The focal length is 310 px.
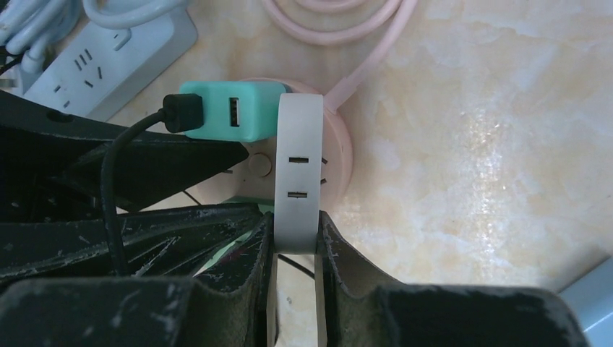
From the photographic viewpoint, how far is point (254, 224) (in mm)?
148

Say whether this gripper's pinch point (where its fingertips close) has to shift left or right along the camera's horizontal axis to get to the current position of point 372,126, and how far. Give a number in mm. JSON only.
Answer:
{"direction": "right", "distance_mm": 44}

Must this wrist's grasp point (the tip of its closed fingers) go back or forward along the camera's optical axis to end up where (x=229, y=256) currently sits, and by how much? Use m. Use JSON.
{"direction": "back", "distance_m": 0.054}

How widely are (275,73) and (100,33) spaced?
11.6 centimetres

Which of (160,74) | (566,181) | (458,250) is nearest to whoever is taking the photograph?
(566,181)

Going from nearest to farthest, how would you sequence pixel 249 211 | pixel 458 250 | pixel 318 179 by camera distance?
pixel 318 179 < pixel 249 211 < pixel 458 250

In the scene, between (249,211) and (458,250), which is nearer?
(249,211)

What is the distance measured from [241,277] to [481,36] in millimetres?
169

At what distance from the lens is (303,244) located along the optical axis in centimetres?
12.4

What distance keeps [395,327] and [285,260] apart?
20.1 centimetres

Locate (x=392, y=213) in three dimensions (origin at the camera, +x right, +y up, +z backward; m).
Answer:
(0.055, -0.024, -0.200)

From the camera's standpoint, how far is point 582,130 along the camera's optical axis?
15.9 centimetres

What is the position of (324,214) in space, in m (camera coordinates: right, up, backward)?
(0.008, -0.018, -0.142)

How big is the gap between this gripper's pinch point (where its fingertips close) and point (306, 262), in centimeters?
8.9

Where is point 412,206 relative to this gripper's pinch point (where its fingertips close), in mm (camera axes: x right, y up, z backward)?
(70, 1, -46)

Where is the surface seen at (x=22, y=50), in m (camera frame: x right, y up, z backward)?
(-0.207, 0.091, -0.225)

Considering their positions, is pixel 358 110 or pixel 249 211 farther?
pixel 358 110

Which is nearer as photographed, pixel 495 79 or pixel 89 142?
pixel 89 142

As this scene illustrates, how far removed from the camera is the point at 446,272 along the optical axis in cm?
19.9

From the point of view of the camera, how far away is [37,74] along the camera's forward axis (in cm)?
24.0

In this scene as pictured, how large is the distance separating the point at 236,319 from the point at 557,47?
0.627 feet

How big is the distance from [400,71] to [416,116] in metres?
0.027

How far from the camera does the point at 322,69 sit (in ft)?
0.629

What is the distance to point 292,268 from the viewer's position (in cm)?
23.2

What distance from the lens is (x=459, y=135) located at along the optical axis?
17.7 centimetres

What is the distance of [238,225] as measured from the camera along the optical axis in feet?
0.466

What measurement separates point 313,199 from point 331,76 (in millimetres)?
99
